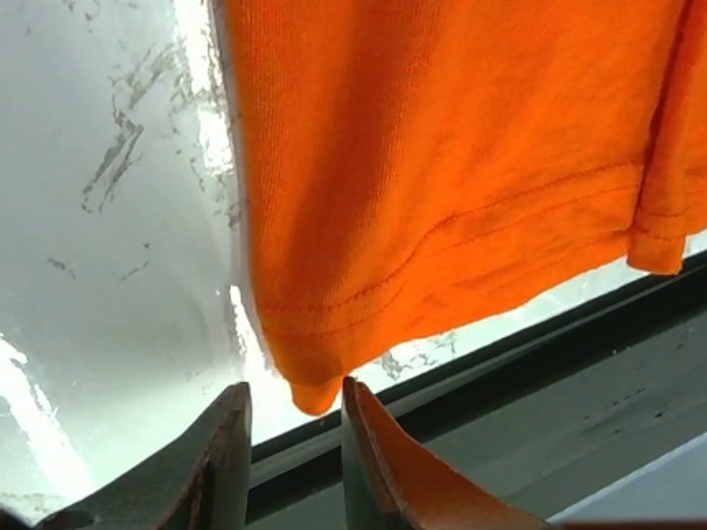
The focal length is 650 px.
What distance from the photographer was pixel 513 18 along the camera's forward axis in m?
0.138

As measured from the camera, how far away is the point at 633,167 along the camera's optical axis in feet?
0.618

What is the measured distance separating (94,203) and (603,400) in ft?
0.763

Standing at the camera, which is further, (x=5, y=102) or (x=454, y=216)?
(x=454, y=216)

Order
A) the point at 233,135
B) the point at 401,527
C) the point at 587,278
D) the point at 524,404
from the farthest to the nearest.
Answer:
the point at 524,404, the point at 587,278, the point at 233,135, the point at 401,527

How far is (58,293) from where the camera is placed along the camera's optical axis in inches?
4.81

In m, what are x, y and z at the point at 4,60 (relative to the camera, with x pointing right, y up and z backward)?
(-0.053, 0.031, -0.096)

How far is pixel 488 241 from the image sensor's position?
173 millimetres

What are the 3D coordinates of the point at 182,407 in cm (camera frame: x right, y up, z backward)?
(-4.3, -3.6, -15.7)

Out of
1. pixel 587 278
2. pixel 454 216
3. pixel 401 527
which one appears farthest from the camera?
pixel 587 278

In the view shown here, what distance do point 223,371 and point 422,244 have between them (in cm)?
5.8

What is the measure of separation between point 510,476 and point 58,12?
24.5cm

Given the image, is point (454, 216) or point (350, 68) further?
point (454, 216)

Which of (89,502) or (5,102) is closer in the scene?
(89,502)

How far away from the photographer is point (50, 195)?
11.1 cm

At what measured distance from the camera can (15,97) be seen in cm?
10.0

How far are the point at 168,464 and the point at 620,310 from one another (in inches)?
7.95

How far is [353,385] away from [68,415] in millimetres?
65

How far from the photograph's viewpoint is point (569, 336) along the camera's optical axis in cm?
23.9

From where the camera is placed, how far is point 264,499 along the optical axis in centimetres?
20.2

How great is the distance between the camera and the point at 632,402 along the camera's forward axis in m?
0.291

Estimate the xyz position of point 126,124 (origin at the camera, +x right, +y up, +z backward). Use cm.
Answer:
(-4.0, 2.4, -11.1)

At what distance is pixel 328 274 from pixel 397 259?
18mm
